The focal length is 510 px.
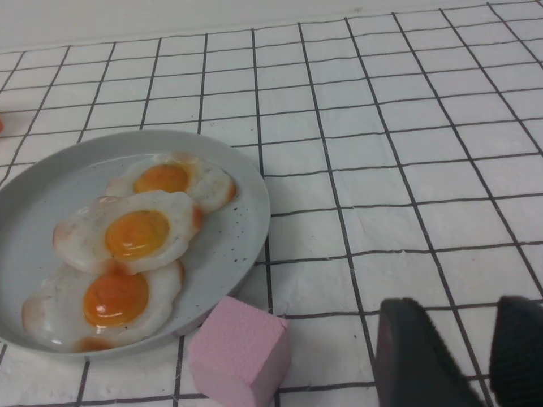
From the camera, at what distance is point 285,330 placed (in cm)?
21.3

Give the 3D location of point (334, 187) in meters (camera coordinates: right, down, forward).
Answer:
(0.041, -0.011, 0.341)

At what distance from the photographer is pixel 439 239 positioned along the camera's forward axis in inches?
11.68

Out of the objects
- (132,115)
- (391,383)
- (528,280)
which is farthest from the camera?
(132,115)

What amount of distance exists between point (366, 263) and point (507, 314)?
18.3 cm

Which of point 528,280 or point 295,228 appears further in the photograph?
point 295,228

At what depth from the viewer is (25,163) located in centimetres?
39.0

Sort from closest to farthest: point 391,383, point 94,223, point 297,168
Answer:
point 391,383 < point 94,223 < point 297,168

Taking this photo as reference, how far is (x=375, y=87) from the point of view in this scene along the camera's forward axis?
0.426 m

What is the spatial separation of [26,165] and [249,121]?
0.571 ft

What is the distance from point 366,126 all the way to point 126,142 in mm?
178

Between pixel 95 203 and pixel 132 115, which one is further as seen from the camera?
pixel 132 115

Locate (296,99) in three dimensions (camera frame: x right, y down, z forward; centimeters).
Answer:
(2.1, -8.6, 42.3)

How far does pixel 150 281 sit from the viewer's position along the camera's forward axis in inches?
10.88

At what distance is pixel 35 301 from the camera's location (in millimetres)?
280

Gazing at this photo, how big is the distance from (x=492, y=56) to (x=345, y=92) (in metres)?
0.131

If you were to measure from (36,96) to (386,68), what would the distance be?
1.028ft

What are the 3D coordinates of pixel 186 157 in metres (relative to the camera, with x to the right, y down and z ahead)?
(-0.061, -0.033, 0.365)

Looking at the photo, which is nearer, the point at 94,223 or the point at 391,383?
the point at 391,383

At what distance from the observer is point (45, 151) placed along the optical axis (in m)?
0.398

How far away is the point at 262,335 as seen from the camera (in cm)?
21.1

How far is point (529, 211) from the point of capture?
309mm

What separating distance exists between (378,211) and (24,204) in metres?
0.233
